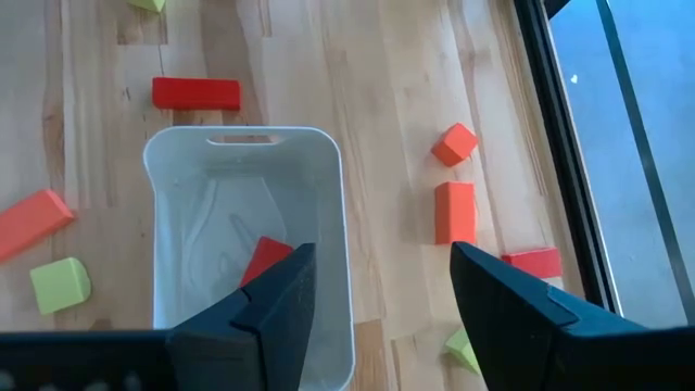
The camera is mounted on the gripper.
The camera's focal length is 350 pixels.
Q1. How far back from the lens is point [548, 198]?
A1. 0.404 m.

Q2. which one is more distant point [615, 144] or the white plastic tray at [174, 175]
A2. Point [615, 144].

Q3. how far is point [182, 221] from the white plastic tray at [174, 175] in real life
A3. 0.044 m.

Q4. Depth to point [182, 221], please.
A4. 0.307 m.

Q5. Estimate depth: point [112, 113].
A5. 0.314 m.

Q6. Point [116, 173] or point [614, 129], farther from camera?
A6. Point [614, 129].

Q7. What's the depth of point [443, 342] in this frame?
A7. 0.346 m.

